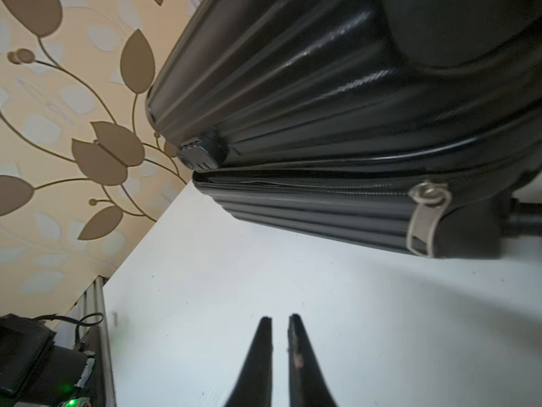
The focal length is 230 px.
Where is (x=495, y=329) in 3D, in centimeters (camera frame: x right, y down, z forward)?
(13.9, 7.2, 14.0)

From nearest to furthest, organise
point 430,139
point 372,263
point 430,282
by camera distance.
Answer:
1. point 430,139
2. point 430,282
3. point 372,263

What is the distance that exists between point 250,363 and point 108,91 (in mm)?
745

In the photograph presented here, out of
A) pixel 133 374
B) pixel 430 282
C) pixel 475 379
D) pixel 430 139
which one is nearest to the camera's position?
pixel 430 139

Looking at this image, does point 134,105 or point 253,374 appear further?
point 134,105

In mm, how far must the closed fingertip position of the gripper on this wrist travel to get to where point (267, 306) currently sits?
164

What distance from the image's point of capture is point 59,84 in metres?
0.540

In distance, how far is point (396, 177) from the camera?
0.109 metres

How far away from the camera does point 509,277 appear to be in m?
0.148

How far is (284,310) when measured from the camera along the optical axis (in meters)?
0.234

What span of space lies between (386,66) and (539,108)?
56 millimetres

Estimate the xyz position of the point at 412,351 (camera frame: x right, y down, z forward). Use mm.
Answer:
(98, 95, 158)

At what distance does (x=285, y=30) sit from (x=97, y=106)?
2.273 feet

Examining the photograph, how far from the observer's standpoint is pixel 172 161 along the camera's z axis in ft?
2.396

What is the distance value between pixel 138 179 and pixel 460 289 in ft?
2.448

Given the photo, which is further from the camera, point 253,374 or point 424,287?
point 424,287

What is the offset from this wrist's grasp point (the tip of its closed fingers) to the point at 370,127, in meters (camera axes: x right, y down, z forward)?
(0.043, -0.081, 0.006)

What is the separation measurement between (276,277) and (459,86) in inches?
9.05

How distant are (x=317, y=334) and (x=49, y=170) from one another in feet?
2.267

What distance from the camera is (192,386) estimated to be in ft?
0.810

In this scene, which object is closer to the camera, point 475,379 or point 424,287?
point 475,379

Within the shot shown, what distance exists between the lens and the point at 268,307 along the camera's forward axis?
0.814 ft

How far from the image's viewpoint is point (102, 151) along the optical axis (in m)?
0.610

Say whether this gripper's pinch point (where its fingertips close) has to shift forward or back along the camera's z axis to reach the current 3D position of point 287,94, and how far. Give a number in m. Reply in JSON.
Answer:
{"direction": "forward", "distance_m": 0.019}

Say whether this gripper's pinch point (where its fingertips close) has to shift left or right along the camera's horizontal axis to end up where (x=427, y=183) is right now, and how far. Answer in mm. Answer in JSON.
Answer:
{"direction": "right", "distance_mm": 68}

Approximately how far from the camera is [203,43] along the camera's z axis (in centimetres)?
12.8

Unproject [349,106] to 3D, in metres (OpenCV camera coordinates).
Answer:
(0.034, -0.040, 0.099)
